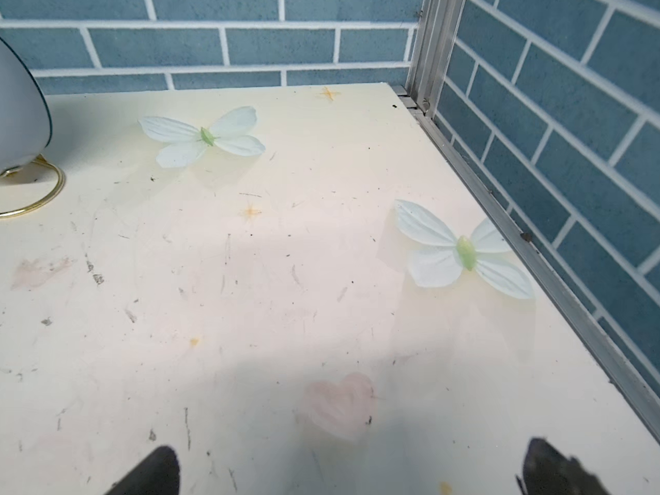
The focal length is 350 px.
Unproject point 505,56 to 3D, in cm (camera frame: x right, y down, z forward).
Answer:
(17.5, -17.8, 34.7)

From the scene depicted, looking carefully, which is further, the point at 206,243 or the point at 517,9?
the point at 517,9

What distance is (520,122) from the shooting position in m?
0.34

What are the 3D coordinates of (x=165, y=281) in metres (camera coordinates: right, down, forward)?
(-0.100, 0.020, 0.217)

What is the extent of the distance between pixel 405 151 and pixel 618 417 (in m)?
0.24

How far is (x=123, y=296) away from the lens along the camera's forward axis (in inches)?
8.20

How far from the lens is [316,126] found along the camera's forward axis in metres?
0.35

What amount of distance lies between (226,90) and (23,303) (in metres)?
0.27

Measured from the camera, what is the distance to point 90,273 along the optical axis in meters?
0.22

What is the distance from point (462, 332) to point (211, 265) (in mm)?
161

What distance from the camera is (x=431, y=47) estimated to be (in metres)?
0.42

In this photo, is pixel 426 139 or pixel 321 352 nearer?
pixel 321 352

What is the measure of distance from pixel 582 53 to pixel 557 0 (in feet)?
0.17

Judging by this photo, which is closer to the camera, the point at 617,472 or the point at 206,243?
the point at 617,472

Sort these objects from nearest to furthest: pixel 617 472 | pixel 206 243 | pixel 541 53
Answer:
pixel 617 472, pixel 206 243, pixel 541 53

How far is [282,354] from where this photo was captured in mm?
191

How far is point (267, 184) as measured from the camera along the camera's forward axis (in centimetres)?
28.5

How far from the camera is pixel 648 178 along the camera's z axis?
235mm

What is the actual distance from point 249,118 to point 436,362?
0.28 m

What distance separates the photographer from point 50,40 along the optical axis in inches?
13.58

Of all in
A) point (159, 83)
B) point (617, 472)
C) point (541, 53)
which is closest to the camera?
point (617, 472)

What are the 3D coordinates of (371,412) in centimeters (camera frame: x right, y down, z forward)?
(2.1, 7.8, 17.2)

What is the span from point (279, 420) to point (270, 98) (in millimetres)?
315
